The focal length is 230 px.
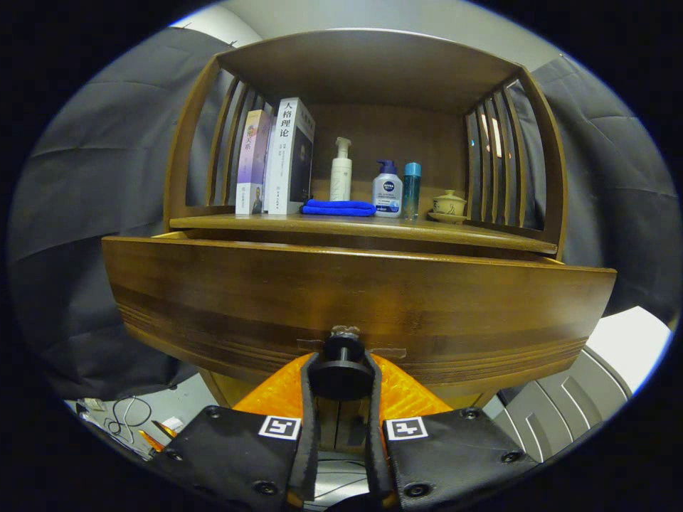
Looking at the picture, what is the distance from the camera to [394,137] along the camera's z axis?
542 millimetres

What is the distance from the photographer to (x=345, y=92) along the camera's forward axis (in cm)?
46.1

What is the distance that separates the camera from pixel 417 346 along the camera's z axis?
14.8 cm

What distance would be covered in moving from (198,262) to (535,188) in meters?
1.193

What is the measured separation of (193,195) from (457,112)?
3.205 ft

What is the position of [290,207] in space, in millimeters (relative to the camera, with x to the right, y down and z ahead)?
(-94, -104, 416)

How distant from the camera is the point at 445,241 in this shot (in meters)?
0.239

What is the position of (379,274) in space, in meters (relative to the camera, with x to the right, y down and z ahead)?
(0.023, 0.013, 0.139)

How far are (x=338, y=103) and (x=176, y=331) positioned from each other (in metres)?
0.698

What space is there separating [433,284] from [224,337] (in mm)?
163

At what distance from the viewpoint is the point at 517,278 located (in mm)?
131

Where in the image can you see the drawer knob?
(342, 364)

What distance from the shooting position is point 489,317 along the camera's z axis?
139 millimetres

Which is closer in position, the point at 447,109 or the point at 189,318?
the point at 189,318

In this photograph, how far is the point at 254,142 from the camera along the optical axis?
0.363 metres

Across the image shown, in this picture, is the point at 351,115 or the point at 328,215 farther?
the point at 351,115

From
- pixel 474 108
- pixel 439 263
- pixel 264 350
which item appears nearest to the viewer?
pixel 439 263

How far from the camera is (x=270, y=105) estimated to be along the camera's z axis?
0.515 meters
